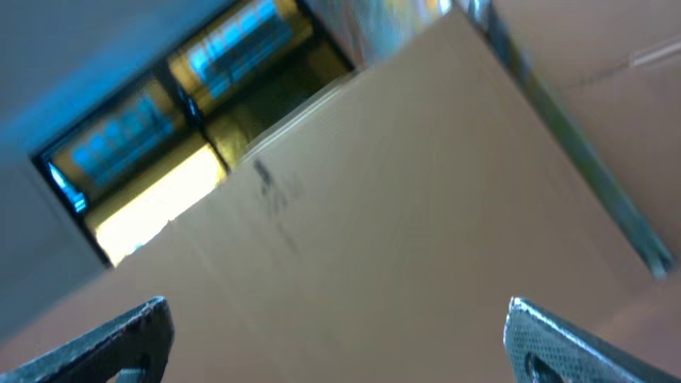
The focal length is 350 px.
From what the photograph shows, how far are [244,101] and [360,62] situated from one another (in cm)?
102.3

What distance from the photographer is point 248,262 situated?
0.804 meters

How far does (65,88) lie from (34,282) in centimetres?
138.9

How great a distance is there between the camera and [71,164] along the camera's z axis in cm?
262.6

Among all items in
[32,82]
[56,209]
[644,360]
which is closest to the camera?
[644,360]

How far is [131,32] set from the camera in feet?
7.549

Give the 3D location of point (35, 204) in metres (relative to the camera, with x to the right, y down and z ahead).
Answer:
(-2.179, 0.105, 2.466)

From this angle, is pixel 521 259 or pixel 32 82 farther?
pixel 32 82

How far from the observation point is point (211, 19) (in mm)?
2558

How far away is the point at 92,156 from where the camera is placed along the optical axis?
262.7 cm

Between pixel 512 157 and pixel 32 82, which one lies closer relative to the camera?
pixel 512 157

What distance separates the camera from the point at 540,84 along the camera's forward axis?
74.3cm

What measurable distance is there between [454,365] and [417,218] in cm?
34.2

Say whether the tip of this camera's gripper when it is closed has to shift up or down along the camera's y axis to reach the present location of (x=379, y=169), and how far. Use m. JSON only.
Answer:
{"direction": "up", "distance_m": 0.081}

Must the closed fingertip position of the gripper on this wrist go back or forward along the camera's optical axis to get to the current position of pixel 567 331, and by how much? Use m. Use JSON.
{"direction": "back", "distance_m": 0.023}

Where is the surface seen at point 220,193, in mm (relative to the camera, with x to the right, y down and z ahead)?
(-274, 7, 809)

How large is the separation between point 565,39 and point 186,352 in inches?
42.04

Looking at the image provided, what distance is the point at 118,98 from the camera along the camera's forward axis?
2.620 metres

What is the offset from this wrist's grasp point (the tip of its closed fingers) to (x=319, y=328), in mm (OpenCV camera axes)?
(-41, 283, 697)

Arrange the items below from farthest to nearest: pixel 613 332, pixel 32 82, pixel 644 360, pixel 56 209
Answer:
pixel 56 209 → pixel 32 82 → pixel 613 332 → pixel 644 360

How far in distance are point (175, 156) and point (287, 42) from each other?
1221mm

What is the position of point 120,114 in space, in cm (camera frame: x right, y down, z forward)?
(-165.5, -57.9, 261.4)

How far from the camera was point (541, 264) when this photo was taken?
76.2 cm

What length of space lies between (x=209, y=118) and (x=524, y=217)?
242.5 cm

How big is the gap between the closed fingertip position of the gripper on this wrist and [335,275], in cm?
71.3

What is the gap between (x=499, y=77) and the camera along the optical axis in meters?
0.752

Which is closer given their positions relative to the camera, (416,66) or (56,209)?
(416,66)
